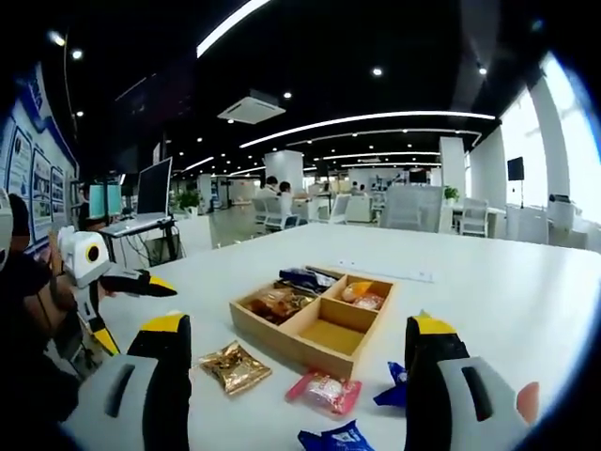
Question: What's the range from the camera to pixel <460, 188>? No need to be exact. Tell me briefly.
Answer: The distance between the lens and pixel <460, 188> is 3.8 m.

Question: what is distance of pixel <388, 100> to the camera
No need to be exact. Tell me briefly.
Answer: Pixel <388, 100> appears at a camera distance of 2.9 m.

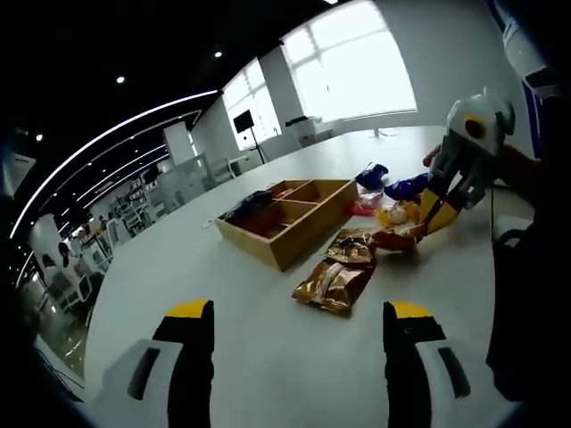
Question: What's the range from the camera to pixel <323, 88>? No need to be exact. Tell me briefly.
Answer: The distance between the lens and pixel <323, 88> is 2.2 m.

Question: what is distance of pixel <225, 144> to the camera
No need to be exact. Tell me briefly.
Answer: Pixel <225, 144> appears at a camera distance of 4.5 m.

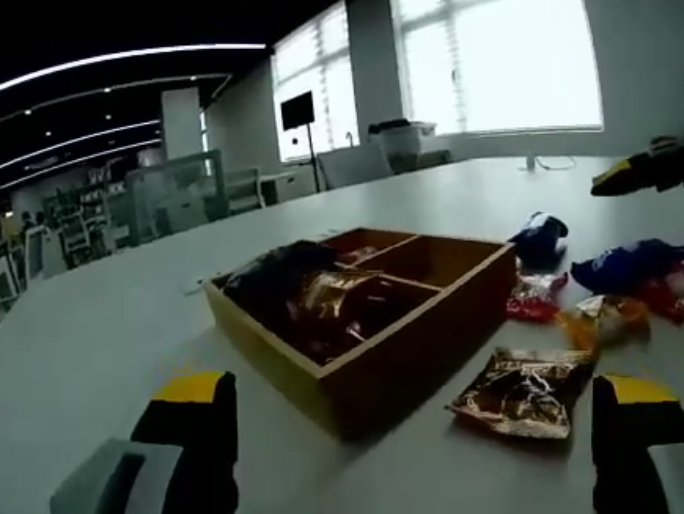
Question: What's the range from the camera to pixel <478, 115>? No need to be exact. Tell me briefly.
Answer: The distance between the lens and pixel <478, 115> is 2.3 m.

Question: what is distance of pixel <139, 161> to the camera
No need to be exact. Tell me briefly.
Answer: Pixel <139, 161> appears at a camera distance of 4.8 m.

